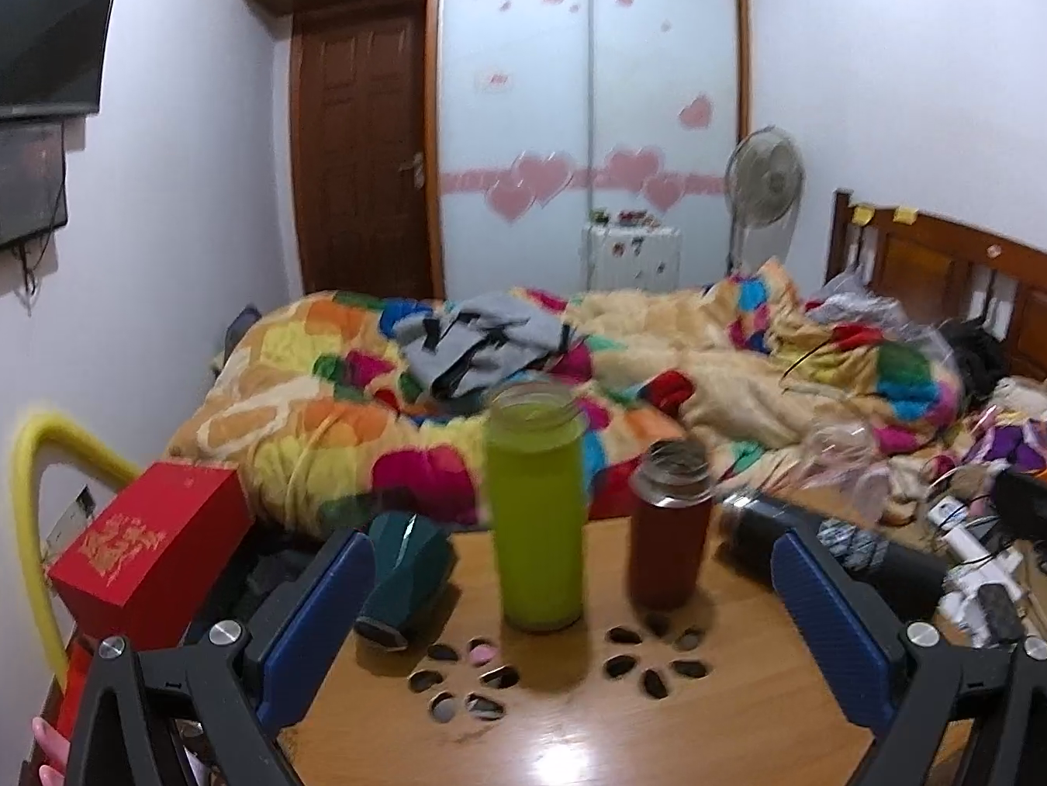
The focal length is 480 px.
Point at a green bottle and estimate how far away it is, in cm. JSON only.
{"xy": [537, 498], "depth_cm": 27.4}
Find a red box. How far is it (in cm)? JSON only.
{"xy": [184, 533], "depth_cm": 36.8}
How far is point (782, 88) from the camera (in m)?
1.730
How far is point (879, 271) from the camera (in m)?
1.380
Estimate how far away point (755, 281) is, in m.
1.110
